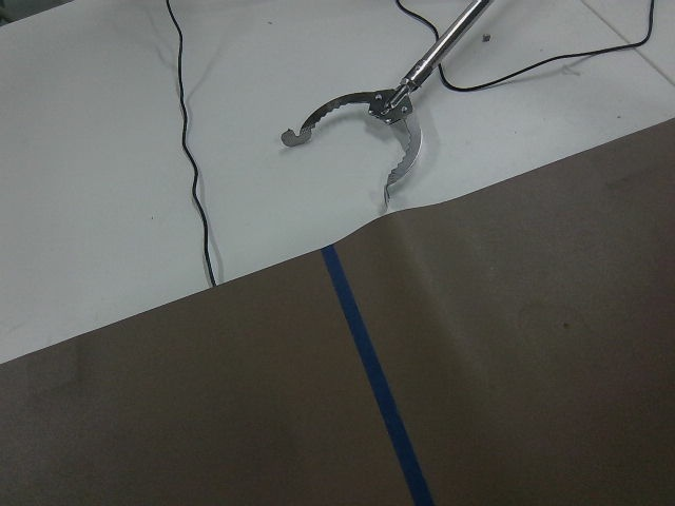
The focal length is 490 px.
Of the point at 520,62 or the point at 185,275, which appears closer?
the point at 185,275

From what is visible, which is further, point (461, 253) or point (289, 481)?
point (461, 253)

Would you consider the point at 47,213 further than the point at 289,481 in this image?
Yes

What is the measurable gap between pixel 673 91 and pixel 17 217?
0.747m

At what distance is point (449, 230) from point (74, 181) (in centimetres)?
46.8

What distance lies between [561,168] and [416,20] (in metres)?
0.375

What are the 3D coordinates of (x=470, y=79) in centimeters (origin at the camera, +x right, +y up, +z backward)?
(15.5, 20.6, -57.3)

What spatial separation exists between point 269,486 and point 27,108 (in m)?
0.647

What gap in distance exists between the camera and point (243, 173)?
55.5cm

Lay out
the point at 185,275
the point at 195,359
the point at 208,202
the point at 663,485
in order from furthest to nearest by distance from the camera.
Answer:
the point at 208,202, the point at 185,275, the point at 195,359, the point at 663,485

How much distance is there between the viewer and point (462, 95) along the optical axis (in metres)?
0.563

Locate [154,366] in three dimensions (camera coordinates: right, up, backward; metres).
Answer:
(-0.125, -0.075, -0.335)

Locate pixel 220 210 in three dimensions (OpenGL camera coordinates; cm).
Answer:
(-12.7, 5.0, -53.3)

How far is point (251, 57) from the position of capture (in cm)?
65.6

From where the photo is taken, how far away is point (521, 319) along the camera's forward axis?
311 mm

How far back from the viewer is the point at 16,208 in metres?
0.581

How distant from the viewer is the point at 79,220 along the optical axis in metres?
0.556

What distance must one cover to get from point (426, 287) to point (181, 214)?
31.9 cm

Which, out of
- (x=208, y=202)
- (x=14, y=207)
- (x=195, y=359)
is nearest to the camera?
(x=195, y=359)

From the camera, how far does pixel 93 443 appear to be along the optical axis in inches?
12.39

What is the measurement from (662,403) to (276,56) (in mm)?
573

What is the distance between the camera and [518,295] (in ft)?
1.048

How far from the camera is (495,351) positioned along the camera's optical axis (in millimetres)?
303
